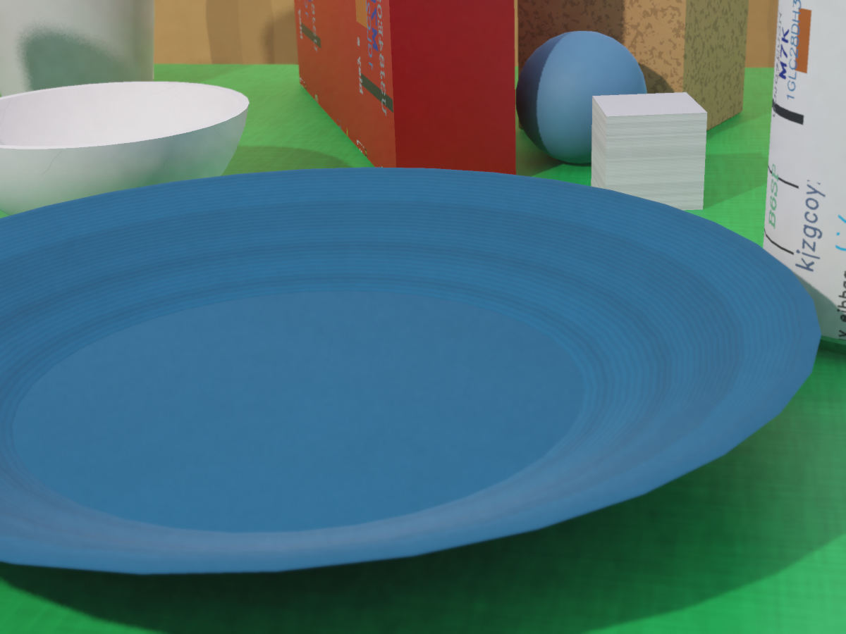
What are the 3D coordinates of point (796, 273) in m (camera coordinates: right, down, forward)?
(0.079, -0.009, 0.275)

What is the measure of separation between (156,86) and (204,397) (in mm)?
189

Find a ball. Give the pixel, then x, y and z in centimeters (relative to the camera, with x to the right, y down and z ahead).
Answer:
(571, 89), at (4.6, -7.1, 40.5)

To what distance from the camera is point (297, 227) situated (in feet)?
1.078

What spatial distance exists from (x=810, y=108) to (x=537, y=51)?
16.8cm

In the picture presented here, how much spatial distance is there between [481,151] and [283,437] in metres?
0.187

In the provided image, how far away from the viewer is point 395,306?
0.301 metres

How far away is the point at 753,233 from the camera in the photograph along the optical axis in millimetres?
355

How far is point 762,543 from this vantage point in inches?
8.16

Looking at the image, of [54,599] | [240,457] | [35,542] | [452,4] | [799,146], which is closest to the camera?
[35,542]

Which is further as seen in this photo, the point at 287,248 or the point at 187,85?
the point at 187,85

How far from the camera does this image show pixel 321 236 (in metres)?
0.326

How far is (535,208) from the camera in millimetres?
319

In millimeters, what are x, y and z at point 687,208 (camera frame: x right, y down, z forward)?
(77, -32, 378)

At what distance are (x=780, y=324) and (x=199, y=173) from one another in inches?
7.30

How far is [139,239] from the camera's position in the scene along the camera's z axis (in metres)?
0.319

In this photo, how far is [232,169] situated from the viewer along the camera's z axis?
0.440m

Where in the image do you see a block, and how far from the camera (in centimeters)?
(650, 147), 37.1 centimeters

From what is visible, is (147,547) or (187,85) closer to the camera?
(147,547)
